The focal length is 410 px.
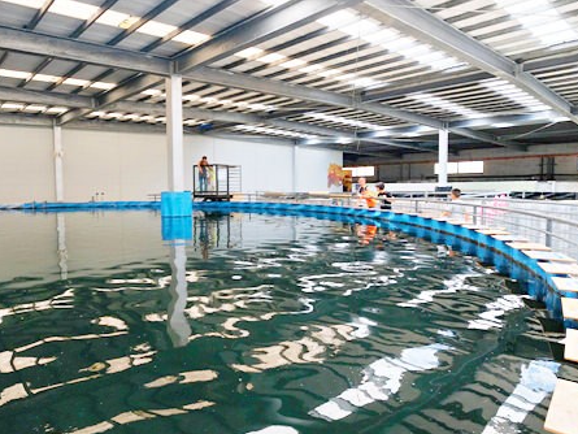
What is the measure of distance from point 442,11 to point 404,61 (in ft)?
13.0

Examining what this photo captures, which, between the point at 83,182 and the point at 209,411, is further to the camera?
the point at 83,182

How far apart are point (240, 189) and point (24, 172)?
554 inches

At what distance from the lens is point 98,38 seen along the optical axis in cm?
1092

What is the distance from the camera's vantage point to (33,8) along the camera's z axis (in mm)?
8911

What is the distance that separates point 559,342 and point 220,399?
122 inches

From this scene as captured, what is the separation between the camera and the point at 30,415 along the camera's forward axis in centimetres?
232

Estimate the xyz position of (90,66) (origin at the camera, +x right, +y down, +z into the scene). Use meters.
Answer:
(-7.15, -5.40, 13.74)

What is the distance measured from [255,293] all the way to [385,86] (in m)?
14.7

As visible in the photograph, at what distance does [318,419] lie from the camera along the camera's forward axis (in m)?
2.50

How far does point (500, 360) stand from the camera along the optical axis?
3498 mm

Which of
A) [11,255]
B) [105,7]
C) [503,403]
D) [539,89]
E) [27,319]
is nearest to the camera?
[503,403]

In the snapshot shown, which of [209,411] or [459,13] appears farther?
[459,13]

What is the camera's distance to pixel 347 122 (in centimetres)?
2592

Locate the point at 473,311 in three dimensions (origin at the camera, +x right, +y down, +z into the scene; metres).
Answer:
(1.95, 1.01, 4.80)

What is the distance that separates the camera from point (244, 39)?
34.8ft

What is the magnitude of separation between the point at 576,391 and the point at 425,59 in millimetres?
13656

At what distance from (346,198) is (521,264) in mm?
13109

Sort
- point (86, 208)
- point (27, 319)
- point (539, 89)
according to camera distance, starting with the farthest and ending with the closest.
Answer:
point (86, 208) → point (539, 89) → point (27, 319)

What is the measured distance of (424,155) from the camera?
1567 inches

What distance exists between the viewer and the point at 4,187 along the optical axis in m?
19.9

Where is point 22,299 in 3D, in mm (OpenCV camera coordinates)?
(-3252, 1011, 4595)

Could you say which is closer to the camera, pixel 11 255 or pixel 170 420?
pixel 170 420
